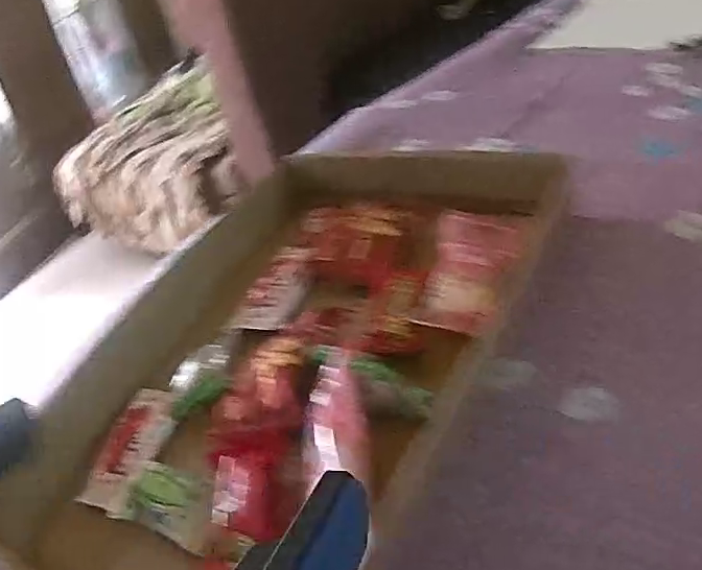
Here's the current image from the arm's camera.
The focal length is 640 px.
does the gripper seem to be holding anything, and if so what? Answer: looks like a pink and white packet
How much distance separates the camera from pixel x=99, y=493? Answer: ~28.6 cm
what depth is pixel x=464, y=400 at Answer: ~22.9 cm
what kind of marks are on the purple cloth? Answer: scattered pale and blue spots
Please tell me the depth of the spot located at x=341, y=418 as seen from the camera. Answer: ~23.5 cm
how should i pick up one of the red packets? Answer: pinch it gently so it doesn't get crushed
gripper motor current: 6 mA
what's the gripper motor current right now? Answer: 6 mA
